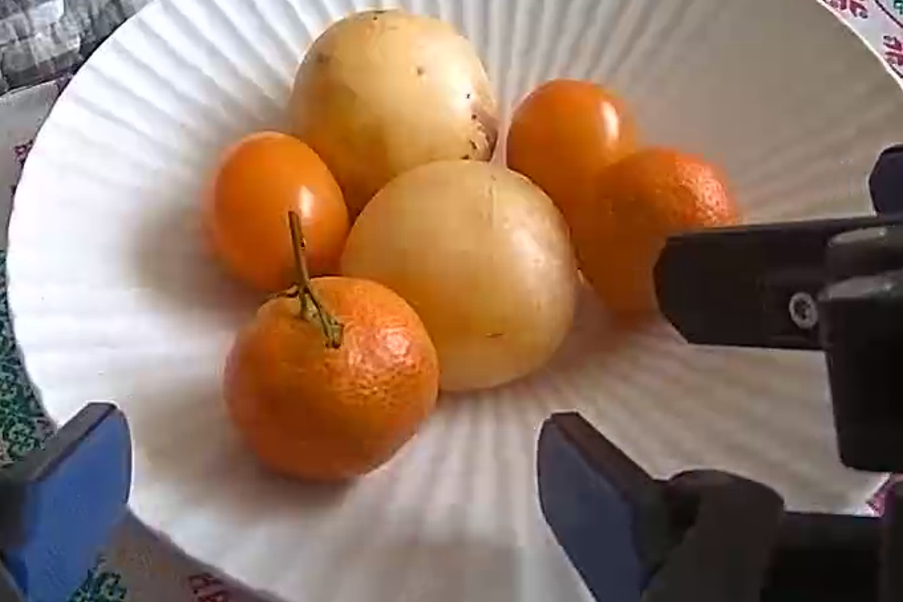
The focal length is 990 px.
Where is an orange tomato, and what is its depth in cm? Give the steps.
Pixel: (271, 176)
Opposite edges: (206, 235), (336, 183)
Size in the image = √((336 - 206)² + (235 - 183)²) = 140 px
Real size ≈ 3.0 cm
Distance from the camera = focal length × real size / size in the image = 990 × 3.0 / 140 = 21.2 cm
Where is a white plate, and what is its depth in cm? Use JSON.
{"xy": [729, 63], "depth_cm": 24.3}
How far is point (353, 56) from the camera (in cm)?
22.9
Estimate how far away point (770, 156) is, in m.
0.226
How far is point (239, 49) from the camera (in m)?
0.263
